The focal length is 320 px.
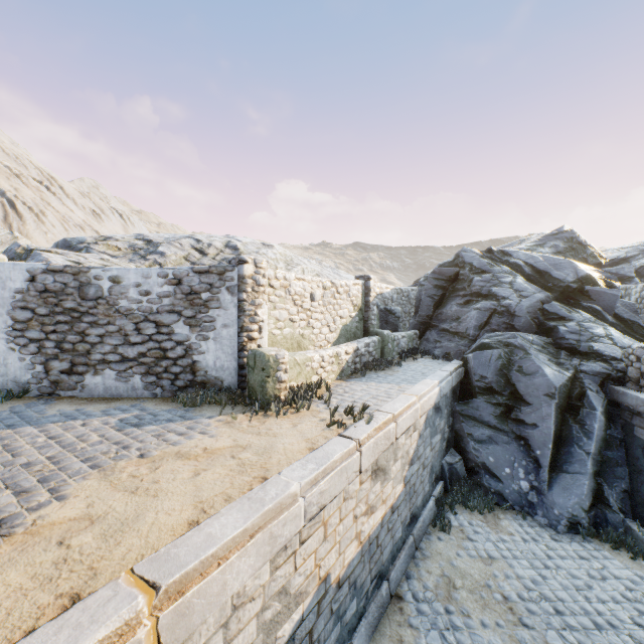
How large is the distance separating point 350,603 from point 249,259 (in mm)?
6481

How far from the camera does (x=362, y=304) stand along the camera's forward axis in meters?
12.1

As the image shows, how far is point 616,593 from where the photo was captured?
6.20m

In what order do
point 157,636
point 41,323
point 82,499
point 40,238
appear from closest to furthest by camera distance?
point 157,636 < point 82,499 < point 41,323 < point 40,238

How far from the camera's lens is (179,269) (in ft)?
23.5

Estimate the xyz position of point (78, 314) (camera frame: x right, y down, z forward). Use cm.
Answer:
(-543, -17, 719)

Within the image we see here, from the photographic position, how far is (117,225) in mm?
65062

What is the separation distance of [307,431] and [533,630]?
16.8 ft

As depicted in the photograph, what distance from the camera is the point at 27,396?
7250 mm

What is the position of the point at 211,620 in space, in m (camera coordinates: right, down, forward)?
(-0.95, 2.56, 2.77)

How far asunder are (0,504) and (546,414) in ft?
36.4

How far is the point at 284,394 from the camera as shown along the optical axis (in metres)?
6.89

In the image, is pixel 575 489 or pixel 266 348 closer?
pixel 266 348

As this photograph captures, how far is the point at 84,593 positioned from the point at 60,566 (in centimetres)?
45

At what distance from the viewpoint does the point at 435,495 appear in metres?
8.67

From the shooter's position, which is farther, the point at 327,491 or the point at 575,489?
the point at 575,489

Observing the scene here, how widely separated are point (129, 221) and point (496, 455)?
8076 cm

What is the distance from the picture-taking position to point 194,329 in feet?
23.8

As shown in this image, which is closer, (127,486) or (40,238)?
(127,486)

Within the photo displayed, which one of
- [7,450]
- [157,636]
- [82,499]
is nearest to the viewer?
[157,636]

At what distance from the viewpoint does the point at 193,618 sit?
254 cm

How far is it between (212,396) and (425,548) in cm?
584

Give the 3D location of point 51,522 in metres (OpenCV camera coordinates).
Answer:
(-2.70, 2.01, 3.22)
